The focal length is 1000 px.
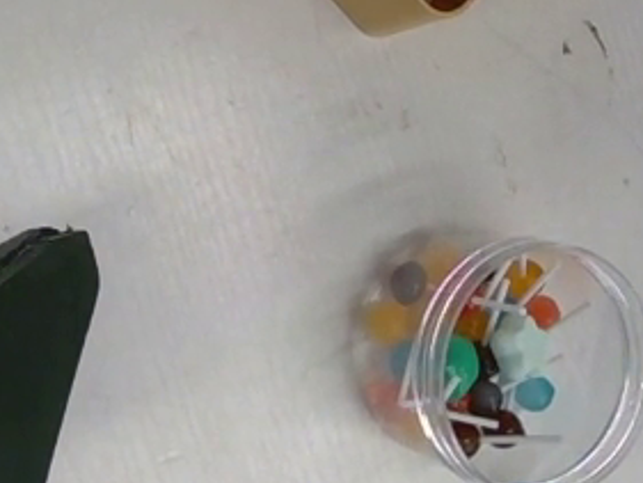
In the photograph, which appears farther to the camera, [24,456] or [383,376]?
[383,376]

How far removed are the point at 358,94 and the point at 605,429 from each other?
16.8 cm

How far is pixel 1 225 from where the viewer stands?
31.1cm

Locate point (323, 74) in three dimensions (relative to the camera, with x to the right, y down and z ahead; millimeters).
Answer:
(1, -59, 347)

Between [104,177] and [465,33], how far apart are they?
14.4 centimetres

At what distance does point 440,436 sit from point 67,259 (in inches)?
7.36

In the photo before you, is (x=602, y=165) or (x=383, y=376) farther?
(x=602, y=165)

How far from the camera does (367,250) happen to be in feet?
1.173

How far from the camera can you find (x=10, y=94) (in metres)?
0.310

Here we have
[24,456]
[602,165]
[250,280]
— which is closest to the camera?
[24,456]

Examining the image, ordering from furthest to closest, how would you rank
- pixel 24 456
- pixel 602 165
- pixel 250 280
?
pixel 602 165 > pixel 250 280 > pixel 24 456

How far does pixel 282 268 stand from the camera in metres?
0.346

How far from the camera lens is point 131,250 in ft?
1.070

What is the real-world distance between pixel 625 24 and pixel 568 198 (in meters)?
0.077

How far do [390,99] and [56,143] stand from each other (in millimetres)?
118

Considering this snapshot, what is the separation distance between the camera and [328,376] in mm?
355

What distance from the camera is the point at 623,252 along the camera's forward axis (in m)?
0.400

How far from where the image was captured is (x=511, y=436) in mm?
361

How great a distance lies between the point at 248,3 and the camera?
0.336 meters

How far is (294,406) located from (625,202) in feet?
0.521

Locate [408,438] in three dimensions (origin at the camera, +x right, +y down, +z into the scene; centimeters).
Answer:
(3.1, 6.8, 35.7)

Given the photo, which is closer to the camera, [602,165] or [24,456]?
[24,456]

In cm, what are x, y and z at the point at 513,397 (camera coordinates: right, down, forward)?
(7.1, 5.7, 37.1)
